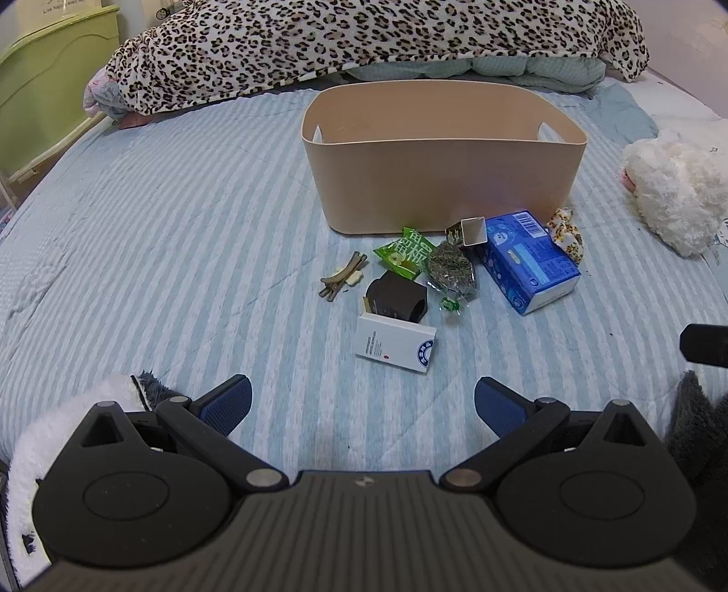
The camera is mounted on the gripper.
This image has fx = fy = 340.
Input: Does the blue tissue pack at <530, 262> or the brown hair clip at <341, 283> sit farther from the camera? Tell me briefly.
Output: The brown hair clip is further.
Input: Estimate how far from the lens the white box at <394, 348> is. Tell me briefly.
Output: I'd say 25.1 cm.
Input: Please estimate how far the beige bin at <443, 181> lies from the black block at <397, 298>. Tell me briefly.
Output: Best guess: 11.8 cm.
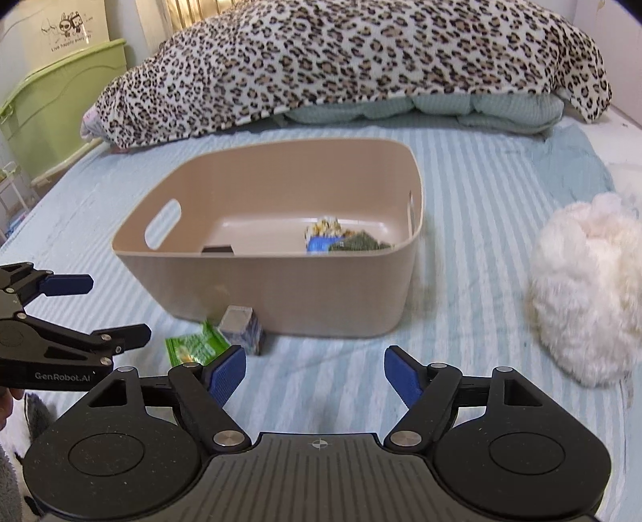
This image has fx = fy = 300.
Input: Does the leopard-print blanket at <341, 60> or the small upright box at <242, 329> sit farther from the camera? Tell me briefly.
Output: The leopard-print blanket is further.
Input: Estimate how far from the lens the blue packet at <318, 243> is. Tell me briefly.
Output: I'd say 30.6 cm.
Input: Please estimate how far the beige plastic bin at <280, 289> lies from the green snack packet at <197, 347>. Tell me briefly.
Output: Best guess: 12.1 cm.
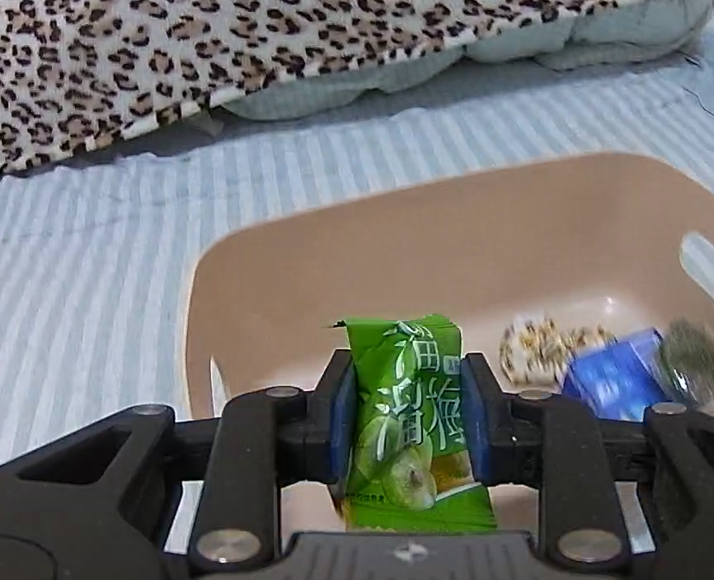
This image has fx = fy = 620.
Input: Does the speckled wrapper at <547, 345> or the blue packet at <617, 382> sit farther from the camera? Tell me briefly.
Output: The speckled wrapper is further.
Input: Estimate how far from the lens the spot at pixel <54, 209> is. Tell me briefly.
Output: I'd say 56.2 cm.
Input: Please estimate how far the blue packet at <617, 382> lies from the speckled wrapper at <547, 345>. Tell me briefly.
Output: Best guess: 6.6 cm.
